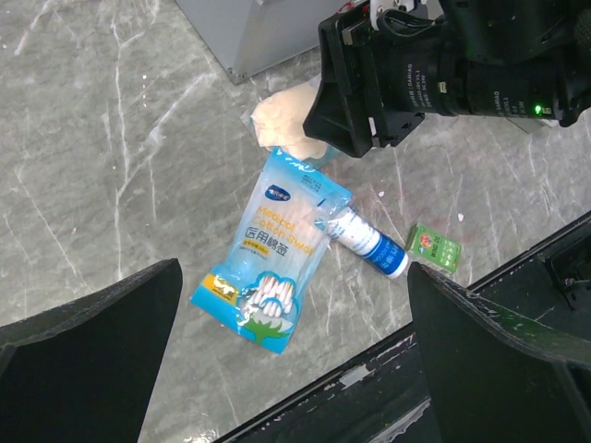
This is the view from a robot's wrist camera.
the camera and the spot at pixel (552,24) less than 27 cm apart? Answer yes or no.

Yes

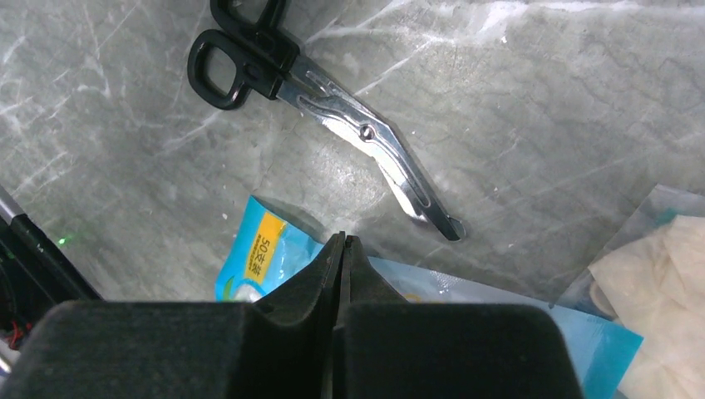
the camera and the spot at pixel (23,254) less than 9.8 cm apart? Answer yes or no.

No

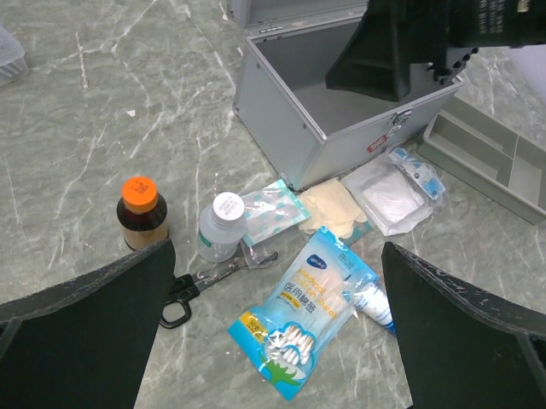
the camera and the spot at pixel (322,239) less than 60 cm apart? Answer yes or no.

Yes

